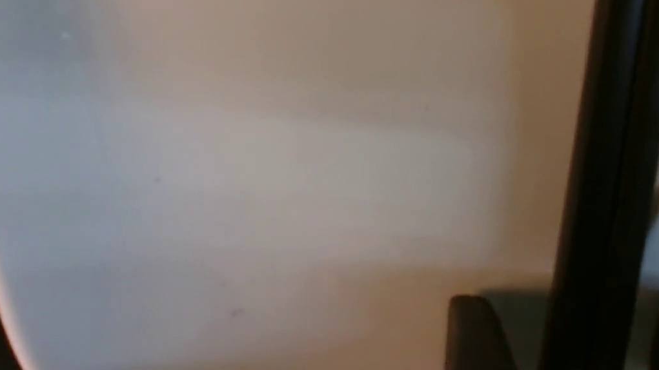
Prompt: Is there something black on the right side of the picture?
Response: Yes, there is.

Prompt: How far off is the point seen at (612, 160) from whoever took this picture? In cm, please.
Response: about 9.6 centimeters

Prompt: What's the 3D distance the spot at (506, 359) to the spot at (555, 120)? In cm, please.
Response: about 4.2 centimeters

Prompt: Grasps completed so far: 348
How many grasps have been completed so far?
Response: 348 grasps

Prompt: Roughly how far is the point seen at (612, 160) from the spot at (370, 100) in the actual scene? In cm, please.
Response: about 4.2 centimeters

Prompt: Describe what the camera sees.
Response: A blurry, pale surface with soft shadows and a few small specks fills most of the view. A long black bar runs down the right side, with a shorter dark piece beside it near the bottom.

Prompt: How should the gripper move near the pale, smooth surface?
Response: Move slowly and touch it only lightly, since the view is too blurry to judge contact well.

